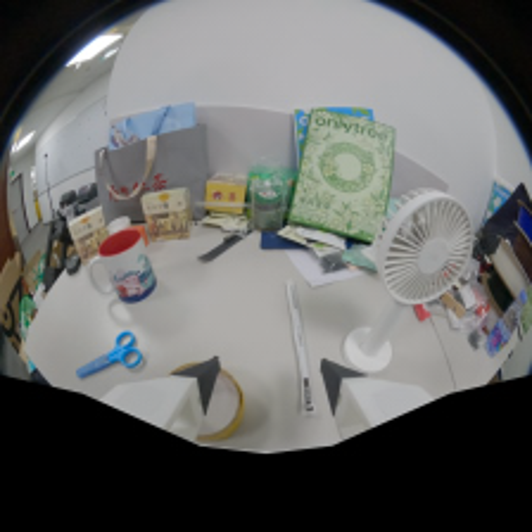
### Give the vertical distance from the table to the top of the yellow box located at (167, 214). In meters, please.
0.110 meters

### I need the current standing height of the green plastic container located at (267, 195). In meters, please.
0.109 meters

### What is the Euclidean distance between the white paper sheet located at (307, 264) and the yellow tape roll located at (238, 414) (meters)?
0.284 meters

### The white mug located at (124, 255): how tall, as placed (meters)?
0.091 meters

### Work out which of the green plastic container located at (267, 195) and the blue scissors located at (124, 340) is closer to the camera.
The blue scissors

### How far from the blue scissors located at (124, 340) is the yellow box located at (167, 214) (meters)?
0.267 meters

